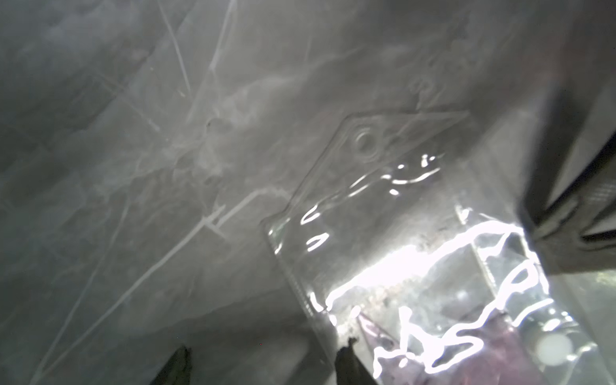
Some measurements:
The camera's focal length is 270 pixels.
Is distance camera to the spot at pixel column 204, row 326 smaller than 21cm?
Yes.
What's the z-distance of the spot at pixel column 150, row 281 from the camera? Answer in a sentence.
The camera is separated from the spot at pixel column 150, row 281 by 8.5cm.
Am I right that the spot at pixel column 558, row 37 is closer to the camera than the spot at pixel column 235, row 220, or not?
No.
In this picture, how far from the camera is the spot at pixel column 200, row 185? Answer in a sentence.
The distance from the camera to the spot at pixel column 200, row 185 is 9.0cm.
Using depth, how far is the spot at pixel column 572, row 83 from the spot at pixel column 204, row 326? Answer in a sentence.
Measured point to point, the spot at pixel column 572, row 83 and the spot at pixel column 204, row 326 are 16.1cm apart.
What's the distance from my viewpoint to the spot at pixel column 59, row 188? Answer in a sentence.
Measured from the camera, the spot at pixel column 59, row 188 is 8.0cm away.
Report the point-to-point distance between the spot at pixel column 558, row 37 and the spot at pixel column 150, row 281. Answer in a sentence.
Measured in 3D, the distance from the spot at pixel column 558, row 37 to the spot at pixel column 150, row 281 is 17.2cm.
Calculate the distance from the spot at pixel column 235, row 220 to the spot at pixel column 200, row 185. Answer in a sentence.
As the crow flies, the spot at pixel column 235, row 220 to the spot at pixel column 200, row 185 is 1.7cm.
